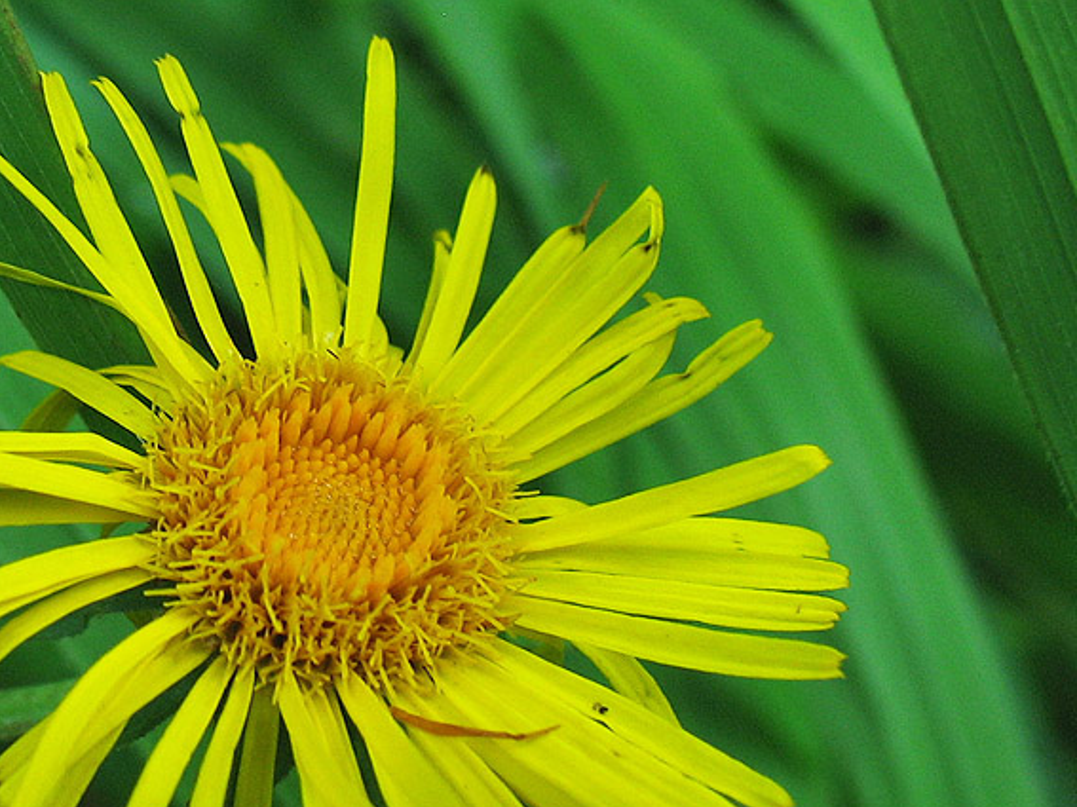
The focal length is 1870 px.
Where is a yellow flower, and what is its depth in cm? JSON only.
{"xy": [359, 557], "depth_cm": 7.5}
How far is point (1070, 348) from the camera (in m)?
0.08
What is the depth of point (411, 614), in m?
0.07
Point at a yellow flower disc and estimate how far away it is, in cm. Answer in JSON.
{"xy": [331, 519], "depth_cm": 7.5}
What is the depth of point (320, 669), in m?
0.07
